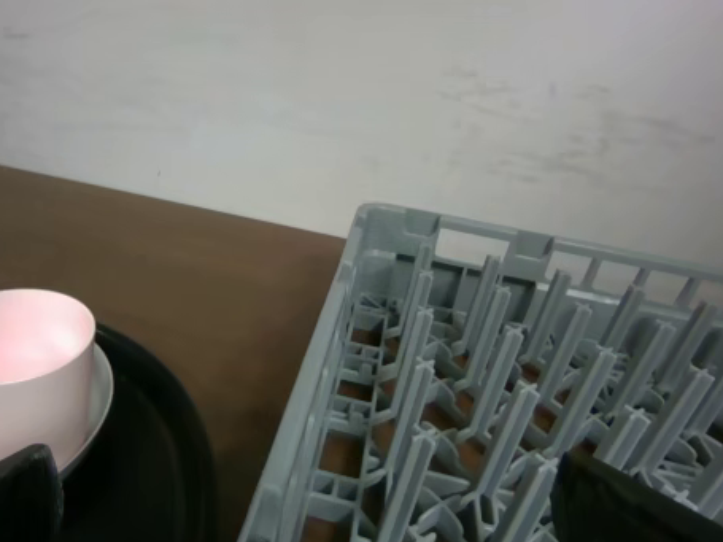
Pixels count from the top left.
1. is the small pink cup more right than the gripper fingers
no
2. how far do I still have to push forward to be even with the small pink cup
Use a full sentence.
The small pink cup lies ahead of the gripper tips, along the gripper axis, by 16.7 centimetres.
